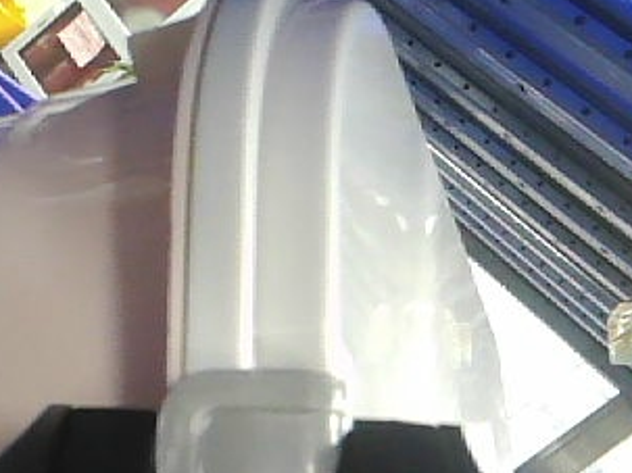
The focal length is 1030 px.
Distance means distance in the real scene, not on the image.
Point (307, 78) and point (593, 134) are 68.0 cm apart.
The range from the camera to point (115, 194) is 13.7 cm.
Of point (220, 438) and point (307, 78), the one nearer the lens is point (220, 438).
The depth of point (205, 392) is 10.4 cm.
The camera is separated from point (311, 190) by 12.0 cm.
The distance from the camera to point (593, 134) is 77.8 cm.
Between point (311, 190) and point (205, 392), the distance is 2.9 cm.
